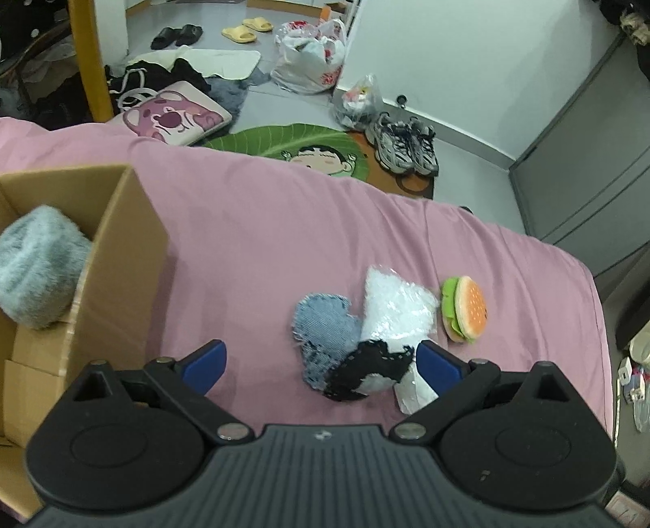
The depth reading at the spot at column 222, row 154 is two hundred seventy-eight millimetres.
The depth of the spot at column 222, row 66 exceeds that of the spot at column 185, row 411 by nine hundred ninety-seven millimetres.
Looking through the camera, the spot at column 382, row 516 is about thirty-seven millimetres away.
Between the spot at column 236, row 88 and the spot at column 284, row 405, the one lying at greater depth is the spot at column 236, row 88.
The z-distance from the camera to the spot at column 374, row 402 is two hundred ten millimetres.
